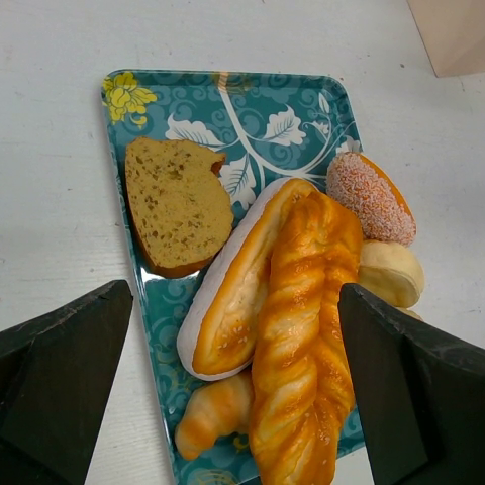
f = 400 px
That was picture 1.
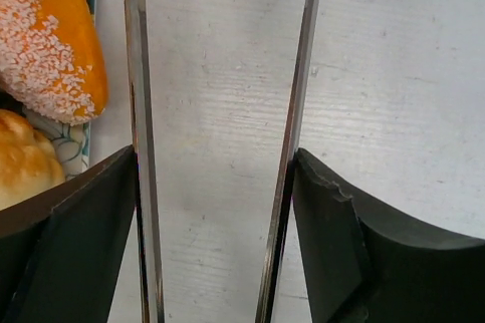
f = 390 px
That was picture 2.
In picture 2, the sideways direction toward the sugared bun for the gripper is left.
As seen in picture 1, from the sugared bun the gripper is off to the left.
